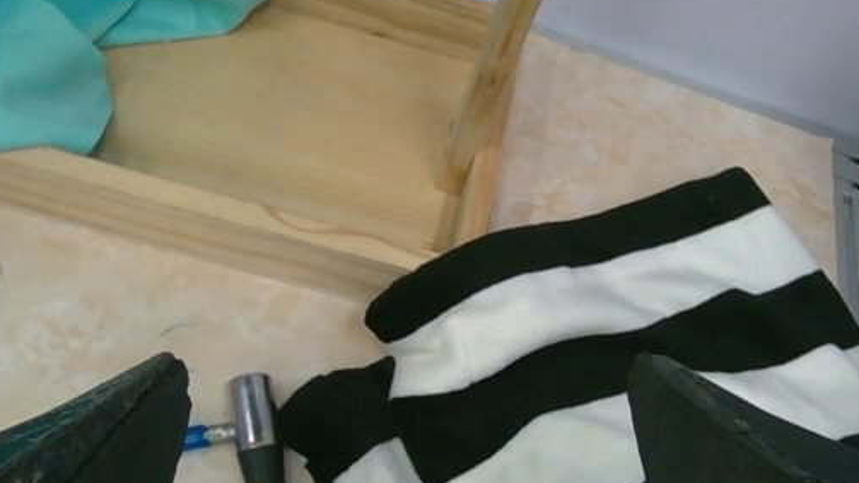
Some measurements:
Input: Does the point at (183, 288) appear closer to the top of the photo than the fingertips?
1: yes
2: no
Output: 1: yes
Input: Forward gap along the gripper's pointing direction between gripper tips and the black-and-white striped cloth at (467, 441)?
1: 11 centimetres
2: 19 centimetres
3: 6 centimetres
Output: 1: 11 centimetres
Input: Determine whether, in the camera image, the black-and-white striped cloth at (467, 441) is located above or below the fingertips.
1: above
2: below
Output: 2: below
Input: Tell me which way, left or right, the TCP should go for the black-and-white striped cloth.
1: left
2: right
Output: 2: right
